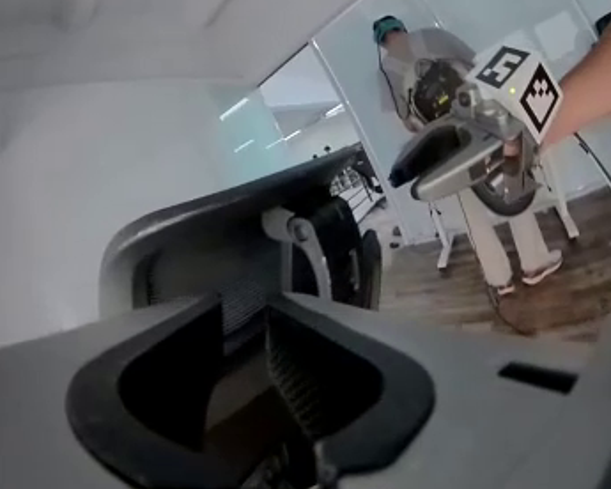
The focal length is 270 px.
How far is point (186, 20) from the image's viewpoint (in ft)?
6.932

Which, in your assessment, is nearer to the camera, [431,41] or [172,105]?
[431,41]

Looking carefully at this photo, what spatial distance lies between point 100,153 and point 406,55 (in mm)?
2294

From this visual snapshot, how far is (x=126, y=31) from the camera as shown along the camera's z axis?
1.749 m

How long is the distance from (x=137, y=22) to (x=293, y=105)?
2.110 meters

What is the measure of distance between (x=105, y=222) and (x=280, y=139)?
87.35 inches

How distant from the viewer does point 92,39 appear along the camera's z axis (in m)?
1.528

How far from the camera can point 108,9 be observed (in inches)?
56.87

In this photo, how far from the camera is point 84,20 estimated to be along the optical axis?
1.385m

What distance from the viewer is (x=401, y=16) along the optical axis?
1880 mm

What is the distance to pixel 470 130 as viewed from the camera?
0.829 feet

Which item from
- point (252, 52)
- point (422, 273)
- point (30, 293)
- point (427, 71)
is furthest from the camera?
point (252, 52)

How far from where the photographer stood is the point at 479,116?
246mm

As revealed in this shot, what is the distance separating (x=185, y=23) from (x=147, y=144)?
1.666 meters

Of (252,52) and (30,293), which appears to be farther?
(252,52)

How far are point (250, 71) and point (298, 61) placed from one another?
618mm

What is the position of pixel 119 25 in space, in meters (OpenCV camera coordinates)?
(-1.858, -2.169, 1.682)

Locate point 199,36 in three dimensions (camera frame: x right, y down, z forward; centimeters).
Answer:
(-121.0, -246.1, 237.0)

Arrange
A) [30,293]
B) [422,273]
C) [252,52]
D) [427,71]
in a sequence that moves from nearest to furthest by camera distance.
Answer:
[427,71]
[30,293]
[422,273]
[252,52]

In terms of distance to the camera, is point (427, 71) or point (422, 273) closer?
point (427, 71)

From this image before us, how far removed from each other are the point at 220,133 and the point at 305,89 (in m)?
1.198

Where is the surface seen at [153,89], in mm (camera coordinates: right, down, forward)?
(-1465, -1468, 2011)

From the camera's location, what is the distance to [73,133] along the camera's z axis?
4.932 feet
